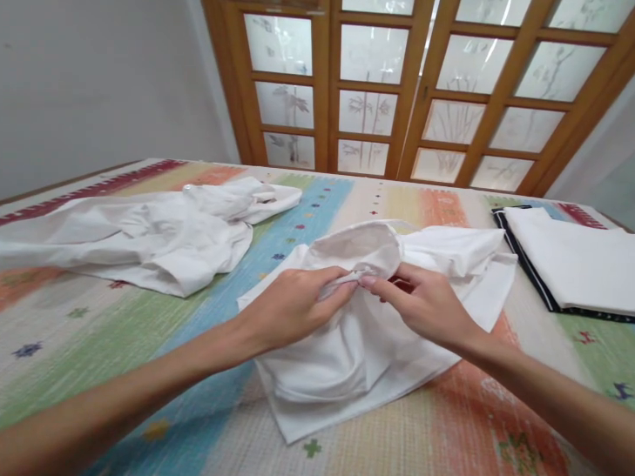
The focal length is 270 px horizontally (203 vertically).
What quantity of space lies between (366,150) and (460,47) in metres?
1.017

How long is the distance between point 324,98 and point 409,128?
65.4 cm

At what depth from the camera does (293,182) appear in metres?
0.819

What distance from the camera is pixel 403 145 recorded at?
1975 mm

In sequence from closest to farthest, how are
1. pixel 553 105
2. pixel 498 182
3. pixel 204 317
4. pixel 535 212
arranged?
pixel 204 317, pixel 535 212, pixel 553 105, pixel 498 182

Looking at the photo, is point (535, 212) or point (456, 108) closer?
point (535, 212)

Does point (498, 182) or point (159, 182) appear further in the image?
point (498, 182)

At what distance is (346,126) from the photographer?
200.0cm

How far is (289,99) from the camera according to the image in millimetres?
1955

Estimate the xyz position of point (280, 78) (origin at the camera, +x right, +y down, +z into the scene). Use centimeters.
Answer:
(-24.2, -142.5, 184.1)

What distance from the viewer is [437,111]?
5.620 feet

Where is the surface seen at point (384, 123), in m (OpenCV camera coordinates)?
(0.497, -1.129, 1.910)

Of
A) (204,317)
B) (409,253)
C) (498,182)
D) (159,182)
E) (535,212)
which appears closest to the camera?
(409,253)

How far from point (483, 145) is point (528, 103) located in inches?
16.53

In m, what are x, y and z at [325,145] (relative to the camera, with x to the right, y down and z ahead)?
(0.071, -0.979, 2.143)

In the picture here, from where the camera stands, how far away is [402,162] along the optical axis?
205.6cm

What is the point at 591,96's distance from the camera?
1319 millimetres

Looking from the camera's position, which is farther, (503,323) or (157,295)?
(157,295)

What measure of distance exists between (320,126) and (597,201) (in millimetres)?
2077

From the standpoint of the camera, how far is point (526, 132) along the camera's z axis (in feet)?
5.358

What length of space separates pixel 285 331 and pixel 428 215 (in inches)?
21.31

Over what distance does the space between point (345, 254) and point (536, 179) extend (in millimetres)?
2282

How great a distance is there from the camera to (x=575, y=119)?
1.450 meters
